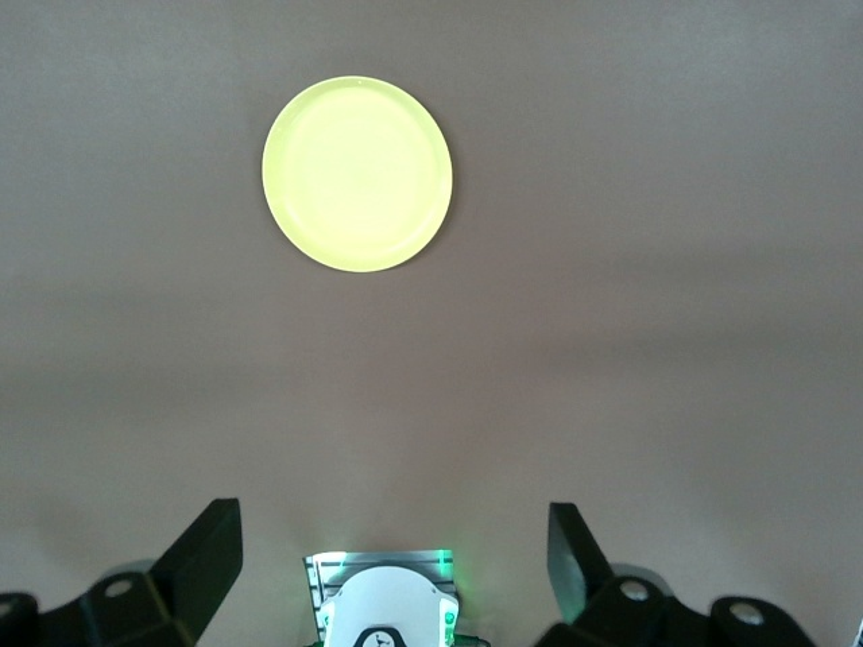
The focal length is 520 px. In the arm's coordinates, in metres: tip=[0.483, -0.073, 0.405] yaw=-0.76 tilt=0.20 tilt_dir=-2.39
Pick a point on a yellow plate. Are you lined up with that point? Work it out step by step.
Yellow plate: pixel (358, 174)
Spot straight below the gripper: (424, 260)
Error right in the image ~ -0.065 m
Error up in the image ~ 0.089 m
Image right, in the arm's axes = (cos(yaw), sin(yaw)) = (cos(-0.76), sin(-0.76)) = (0.725, -0.689)
Image up, in the arm's axes = (-sin(yaw), cos(yaw)) = (0.689, 0.725)
Move = error right * image right + error up * image up = -0.065 * (0.725, -0.689) + 0.089 * (0.689, 0.725) = (0.014, 0.109) m
Goal = tip + move = (0.483, -0.073) + (0.014, 0.109) = (0.497, 0.036) m
Length of the move = sqrt(0.014**2 + 0.109**2) = 0.110 m
Lined up (within 0.02 m)? 0.110 >= 0.02, so no
